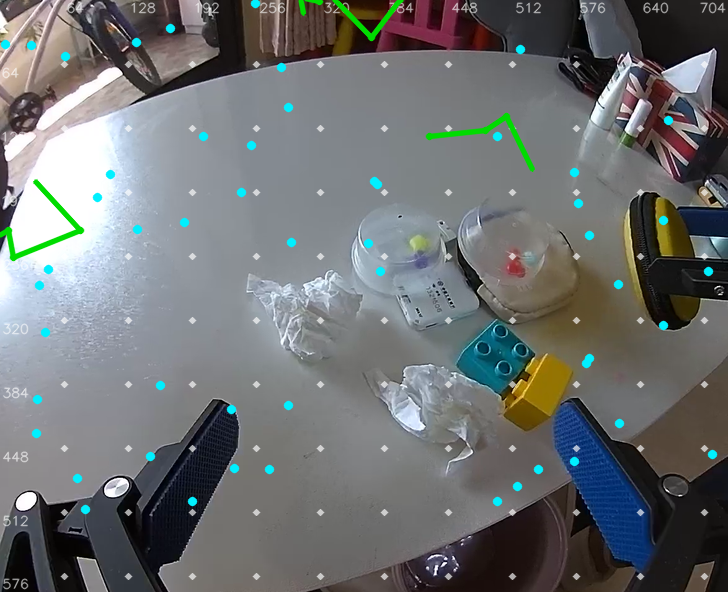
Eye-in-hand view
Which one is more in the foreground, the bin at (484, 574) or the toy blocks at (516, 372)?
the toy blocks
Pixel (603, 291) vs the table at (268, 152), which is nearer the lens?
pixel (603, 291)
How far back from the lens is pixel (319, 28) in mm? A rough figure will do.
1141 mm
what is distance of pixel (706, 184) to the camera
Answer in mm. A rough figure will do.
314 mm
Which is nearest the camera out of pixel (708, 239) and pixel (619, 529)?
pixel (619, 529)
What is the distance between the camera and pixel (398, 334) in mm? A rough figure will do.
226 mm
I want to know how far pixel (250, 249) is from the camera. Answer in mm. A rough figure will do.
260 mm
